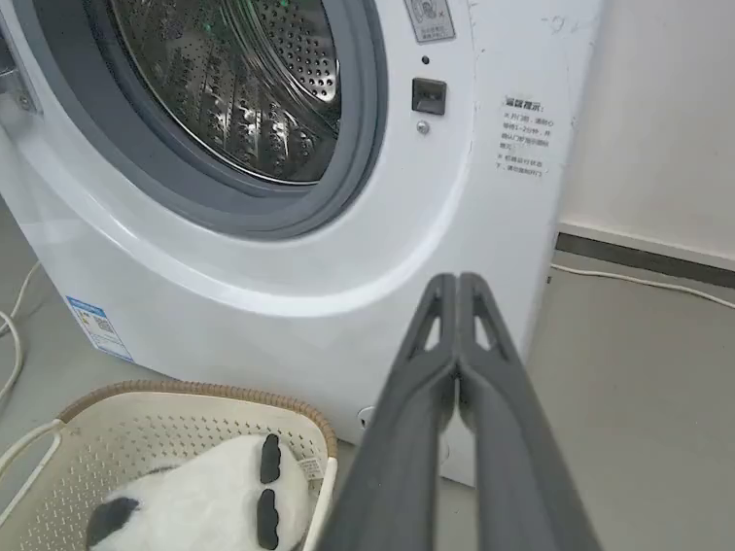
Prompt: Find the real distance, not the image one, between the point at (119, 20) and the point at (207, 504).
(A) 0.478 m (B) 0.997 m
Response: (A)

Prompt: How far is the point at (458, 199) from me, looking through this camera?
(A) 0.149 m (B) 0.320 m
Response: (B)

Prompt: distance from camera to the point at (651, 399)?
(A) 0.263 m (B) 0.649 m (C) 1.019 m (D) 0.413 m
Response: (B)

